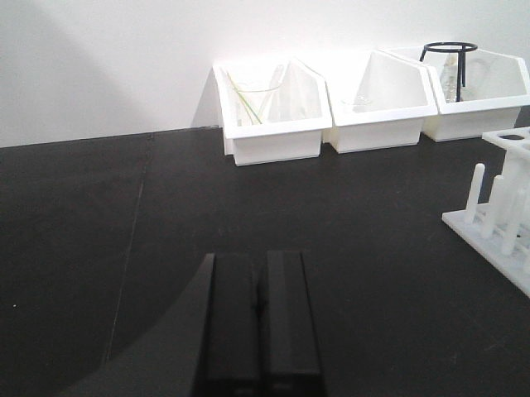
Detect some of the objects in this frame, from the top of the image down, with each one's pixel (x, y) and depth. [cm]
black ring stand: [464, 48]; 68.7 cm
white plastic bin: [497, 87]; 67.2 cm
white plastic bin: [378, 99]; 74.8 cm
white plastic bin: [271, 109]; 76.0 cm

